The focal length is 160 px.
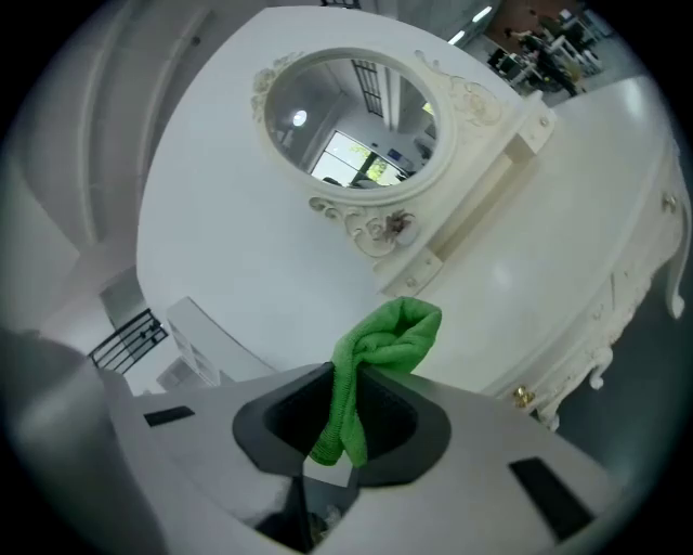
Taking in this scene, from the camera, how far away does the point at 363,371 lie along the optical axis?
9.1 cm

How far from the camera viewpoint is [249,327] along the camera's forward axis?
956mm

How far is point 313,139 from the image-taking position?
427mm

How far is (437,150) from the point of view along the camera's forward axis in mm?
352

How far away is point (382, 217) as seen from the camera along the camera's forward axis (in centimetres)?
46.2

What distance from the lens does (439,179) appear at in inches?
15.01

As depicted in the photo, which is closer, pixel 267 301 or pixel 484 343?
pixel 484 343

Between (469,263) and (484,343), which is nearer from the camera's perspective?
(484,343)

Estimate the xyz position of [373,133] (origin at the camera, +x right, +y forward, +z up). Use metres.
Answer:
(0.075, 0.390, 0.440)

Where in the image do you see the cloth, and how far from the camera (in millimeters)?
(379,348), 104 millimeters

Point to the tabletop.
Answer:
(541, 218)

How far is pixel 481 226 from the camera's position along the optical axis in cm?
31.6

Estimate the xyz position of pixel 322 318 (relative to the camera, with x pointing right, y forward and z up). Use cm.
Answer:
(-12.0, 74.9, -17.6)

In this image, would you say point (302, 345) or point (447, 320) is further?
point (302, 345)

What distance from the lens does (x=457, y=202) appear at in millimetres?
306

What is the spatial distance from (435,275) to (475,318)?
0.646ft

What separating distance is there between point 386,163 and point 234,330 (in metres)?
1.332

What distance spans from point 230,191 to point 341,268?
599 millimetres

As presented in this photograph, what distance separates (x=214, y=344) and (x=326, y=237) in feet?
3.912
